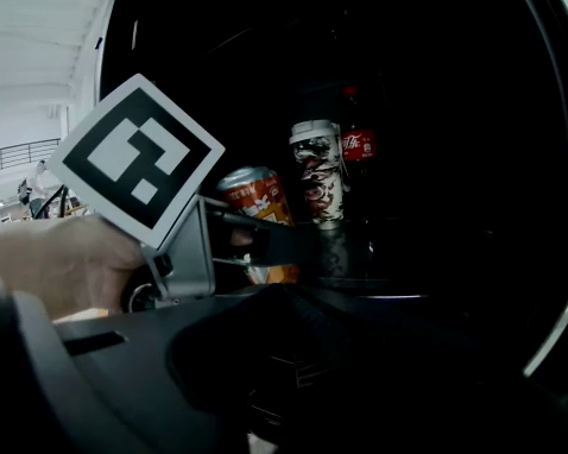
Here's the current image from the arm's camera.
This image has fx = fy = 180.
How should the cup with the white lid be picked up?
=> Grip it gently around the middle and keep it upright so the lid stays on and nothing spills.
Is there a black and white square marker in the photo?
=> Yes, there is.
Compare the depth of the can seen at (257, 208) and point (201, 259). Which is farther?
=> The can seen at (257, 208).
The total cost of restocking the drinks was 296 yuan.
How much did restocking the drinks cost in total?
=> Restocking the drinks cost 296 yuan in total.
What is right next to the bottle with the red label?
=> A patterned cup with a white lid
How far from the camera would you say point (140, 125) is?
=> 6.0 cm.
